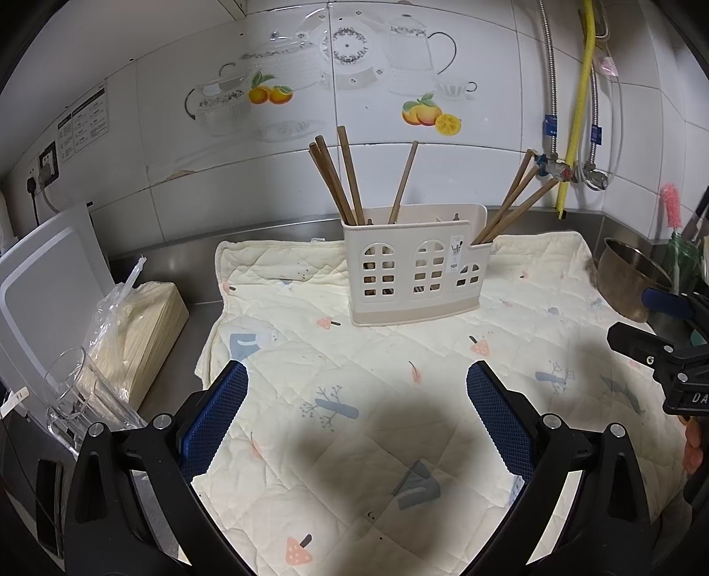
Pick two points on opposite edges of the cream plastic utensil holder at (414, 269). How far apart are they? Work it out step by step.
True span ≈ 15.4 cm
Edges: (414, 204), (424, 319)
Span in the image = √((424 - 414)² + (319 - 204)²) = 115 px
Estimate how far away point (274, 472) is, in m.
0.20
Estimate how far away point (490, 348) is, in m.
0.31
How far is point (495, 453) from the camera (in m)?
0.19
